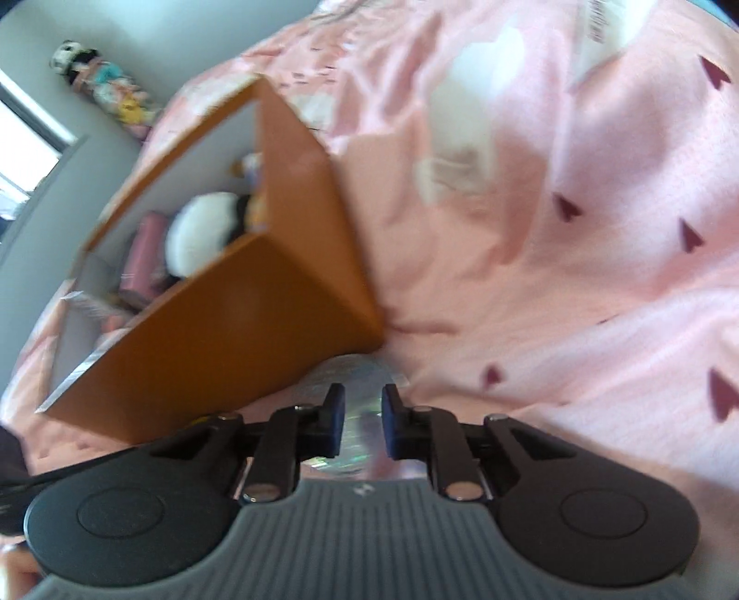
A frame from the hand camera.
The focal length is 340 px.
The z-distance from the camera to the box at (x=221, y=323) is 6.0 in.
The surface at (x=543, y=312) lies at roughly 5.4 in from the camera.
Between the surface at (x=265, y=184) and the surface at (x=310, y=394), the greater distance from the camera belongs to the surface at (x=310, y=394).
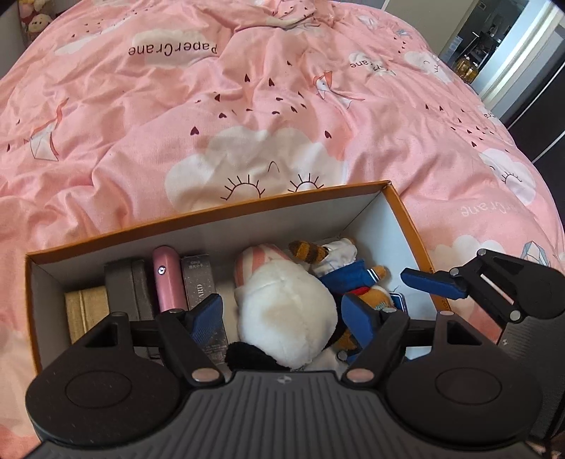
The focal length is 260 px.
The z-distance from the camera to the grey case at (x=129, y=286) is 6.3 in.
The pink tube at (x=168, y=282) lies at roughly 6.7 in from the camera.
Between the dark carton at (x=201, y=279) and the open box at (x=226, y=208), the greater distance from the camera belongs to the dark carton.
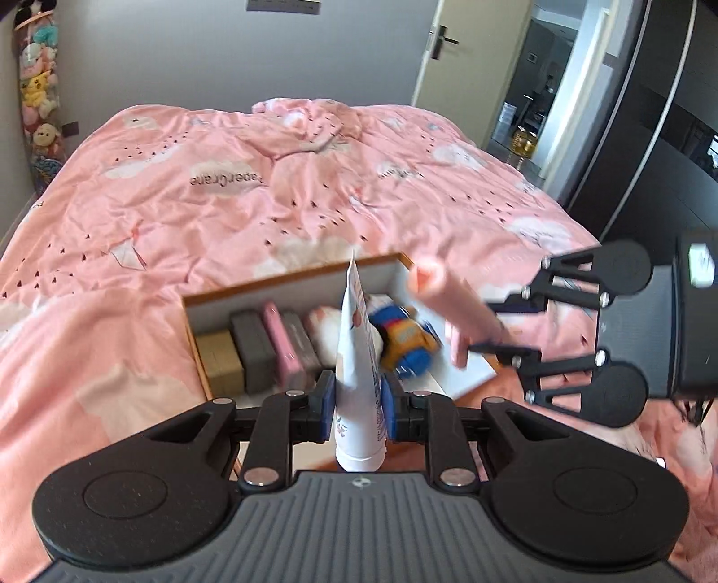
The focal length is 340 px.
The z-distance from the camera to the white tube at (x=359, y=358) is 5.0 in.
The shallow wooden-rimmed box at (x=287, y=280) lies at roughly 15.0 in from the camera.
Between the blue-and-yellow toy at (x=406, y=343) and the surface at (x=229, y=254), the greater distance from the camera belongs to the surface at (x=229, y=254).
